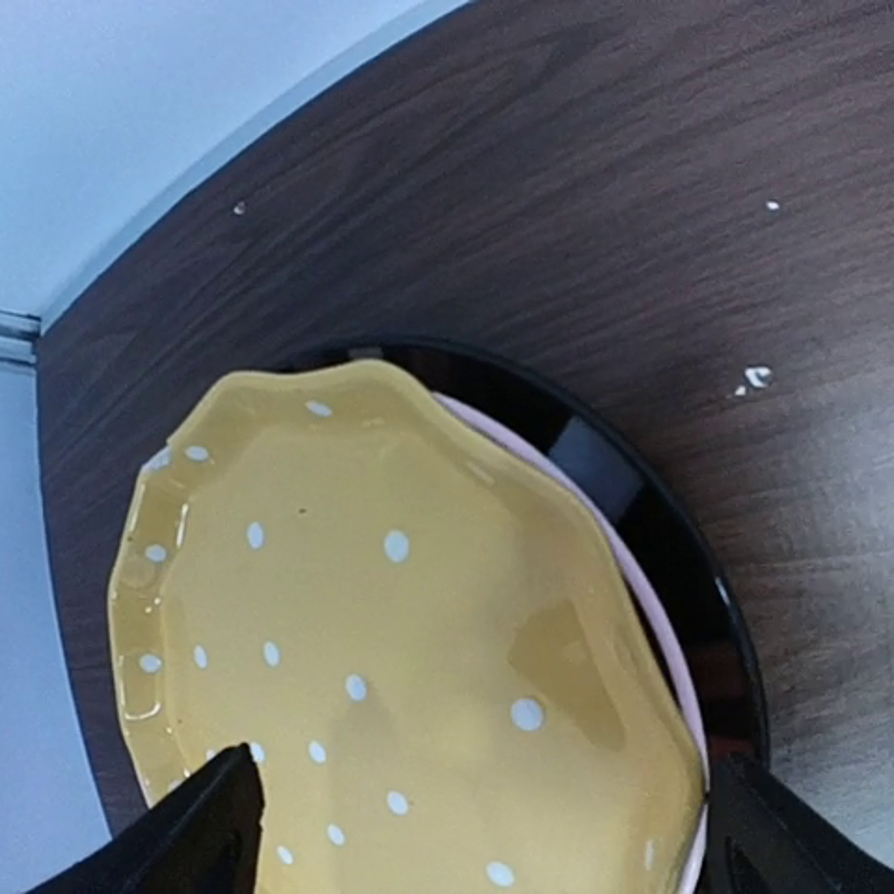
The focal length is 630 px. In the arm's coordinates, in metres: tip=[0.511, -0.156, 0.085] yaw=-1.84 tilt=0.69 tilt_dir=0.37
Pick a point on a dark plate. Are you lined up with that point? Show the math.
Dark plate: pixel (507, 392)
Where the gripper would land if it went straight down: (557, 733)
Gap right in the image ≈ -0.016 m
Gap up in the image ≈ 0.077 m
Image right, in the arm's axes = (cos(yaw), sin(yaw)) = (cos(-1.84), sin(-1.84)) = (-0.266, -0.964)
Image up, in the arm's axes = (-sin(yaw), cos(yaw)) = (0.964, -0.266)
Move = gap right × image right + gap up × image up = -0.016 × (-0.266, -0.964) + 0.077 × (0.964, -0.266) = (0.078, -0.005) m
Target = tip + move = (0.511, -0.156) + (0.078, -0.005) = (0.589, -0.161) m
Length of the move = √(0.078² + (-0.005)²) = 0.078 m
Lined up (within 0.02 m)? 0.078 ≥ 0.02, so no
